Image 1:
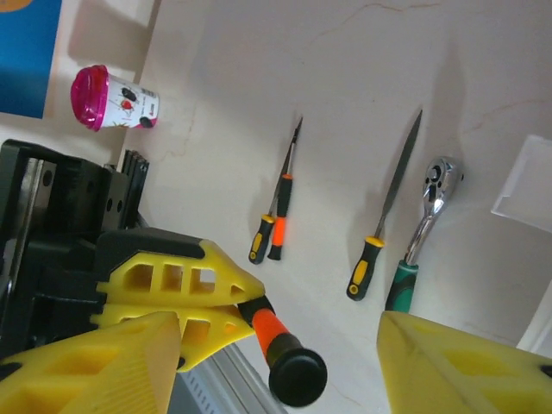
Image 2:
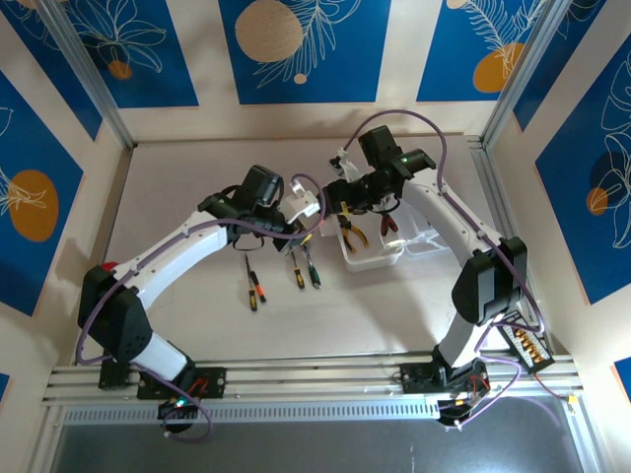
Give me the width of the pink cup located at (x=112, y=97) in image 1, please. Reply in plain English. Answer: 8.4 centimeters or so.
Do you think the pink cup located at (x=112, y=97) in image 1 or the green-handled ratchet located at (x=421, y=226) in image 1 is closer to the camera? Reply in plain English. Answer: The green-handled ratchet is the nearer one.
